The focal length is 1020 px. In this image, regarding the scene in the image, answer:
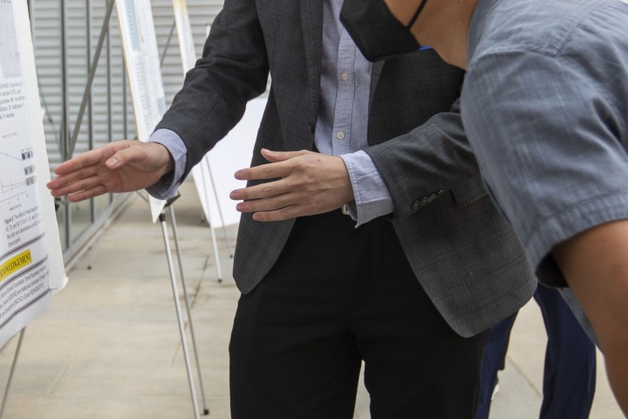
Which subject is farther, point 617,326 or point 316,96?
point 316,96

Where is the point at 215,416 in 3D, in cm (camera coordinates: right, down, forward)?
(-37, 77, 389)

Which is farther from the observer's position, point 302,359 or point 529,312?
point 529,312

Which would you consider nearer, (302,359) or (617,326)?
(617,326)

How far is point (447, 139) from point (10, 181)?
680 mm

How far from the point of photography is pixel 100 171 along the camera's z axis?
1644mm

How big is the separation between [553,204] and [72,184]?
35.2 inches

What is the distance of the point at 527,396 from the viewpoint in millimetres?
4171

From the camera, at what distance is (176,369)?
4390 millimetres

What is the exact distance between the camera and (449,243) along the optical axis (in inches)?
64.2

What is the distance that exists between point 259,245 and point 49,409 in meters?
2.45

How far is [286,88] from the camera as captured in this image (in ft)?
5.67

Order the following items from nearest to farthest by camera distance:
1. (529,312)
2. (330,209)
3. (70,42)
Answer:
(330,209) → (529,312) → (70,42)

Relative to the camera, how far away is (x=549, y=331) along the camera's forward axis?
331 cm

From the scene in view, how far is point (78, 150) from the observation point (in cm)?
673

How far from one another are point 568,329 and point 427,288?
175 cm

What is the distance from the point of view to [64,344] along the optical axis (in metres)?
4.70

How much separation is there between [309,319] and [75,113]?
5659 mm

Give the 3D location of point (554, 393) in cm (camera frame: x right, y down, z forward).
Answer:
(74, 56, 330)

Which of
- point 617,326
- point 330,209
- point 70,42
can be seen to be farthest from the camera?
point 70,42

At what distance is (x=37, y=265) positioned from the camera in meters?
1.66

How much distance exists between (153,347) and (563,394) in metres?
2.06

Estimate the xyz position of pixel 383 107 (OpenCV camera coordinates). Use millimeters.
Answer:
(112, -167, 1668)
